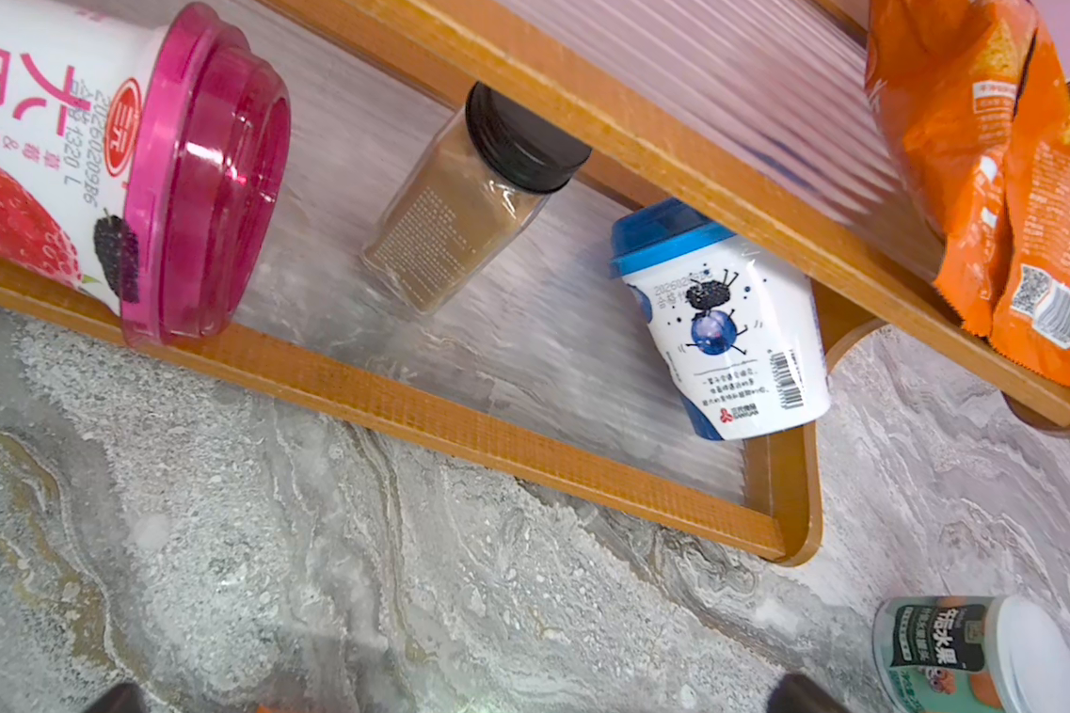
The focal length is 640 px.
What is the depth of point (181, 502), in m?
0.232
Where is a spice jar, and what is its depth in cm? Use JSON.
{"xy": [498, 160], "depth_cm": 20.2}
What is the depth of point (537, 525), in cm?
30.0
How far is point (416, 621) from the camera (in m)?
0.260
